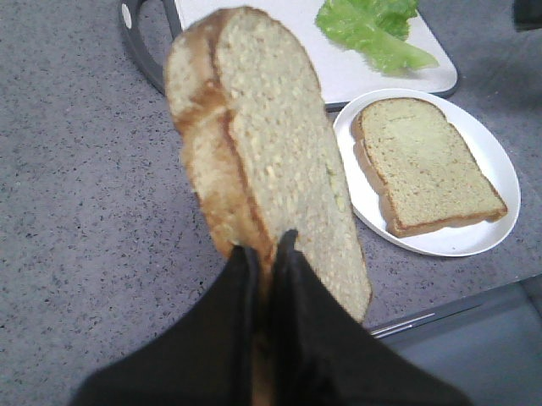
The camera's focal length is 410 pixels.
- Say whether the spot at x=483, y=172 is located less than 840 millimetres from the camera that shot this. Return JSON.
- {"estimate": true}
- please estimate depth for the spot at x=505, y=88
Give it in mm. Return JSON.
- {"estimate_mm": 495}
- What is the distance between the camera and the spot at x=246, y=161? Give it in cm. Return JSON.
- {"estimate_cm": 11.7}
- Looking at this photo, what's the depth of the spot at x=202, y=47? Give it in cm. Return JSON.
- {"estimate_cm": 11.8}
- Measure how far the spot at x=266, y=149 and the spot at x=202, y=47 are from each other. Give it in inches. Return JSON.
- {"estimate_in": 1.4}
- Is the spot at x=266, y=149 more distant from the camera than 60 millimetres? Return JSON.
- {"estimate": true}
